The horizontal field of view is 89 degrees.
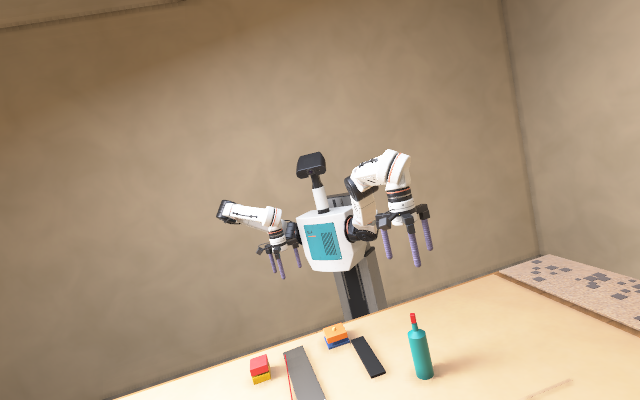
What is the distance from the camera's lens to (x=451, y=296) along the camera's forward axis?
1.358 meters

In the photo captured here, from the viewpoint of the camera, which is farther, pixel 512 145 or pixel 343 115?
pixel 512 145

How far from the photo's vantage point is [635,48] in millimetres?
2048

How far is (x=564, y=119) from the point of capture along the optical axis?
262.1 cm

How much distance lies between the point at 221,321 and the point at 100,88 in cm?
200.3

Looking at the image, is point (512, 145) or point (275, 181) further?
point (512, 145)

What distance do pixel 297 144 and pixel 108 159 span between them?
4.662 ft

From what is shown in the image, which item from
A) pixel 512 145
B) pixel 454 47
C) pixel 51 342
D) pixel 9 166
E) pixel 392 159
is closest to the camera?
pixel 392 159

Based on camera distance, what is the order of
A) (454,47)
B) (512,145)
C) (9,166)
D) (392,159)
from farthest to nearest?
(512,145), (454,47), (9,166), (392,159)

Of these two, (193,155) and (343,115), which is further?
(343,115)

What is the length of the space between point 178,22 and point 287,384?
2550 millimetres

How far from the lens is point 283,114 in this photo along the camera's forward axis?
8.650 feet

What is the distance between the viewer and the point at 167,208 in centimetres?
253.1

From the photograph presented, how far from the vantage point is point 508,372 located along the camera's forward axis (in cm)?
89.3

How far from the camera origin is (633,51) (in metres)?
2.062

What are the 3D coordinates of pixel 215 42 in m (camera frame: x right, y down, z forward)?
(-0.800, -1.206, 2.493)

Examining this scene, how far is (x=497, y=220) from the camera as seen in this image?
3100mm

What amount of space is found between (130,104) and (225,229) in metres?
1.166

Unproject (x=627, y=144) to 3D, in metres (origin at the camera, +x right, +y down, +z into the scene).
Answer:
(2.107, -0.380, 2.230)

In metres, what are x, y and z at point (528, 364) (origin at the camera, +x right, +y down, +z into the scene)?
(0.579, 0.457, 0.904)

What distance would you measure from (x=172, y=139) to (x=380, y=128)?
66.39 inches

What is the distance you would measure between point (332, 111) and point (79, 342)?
2.680 m

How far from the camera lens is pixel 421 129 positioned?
287.4 cm
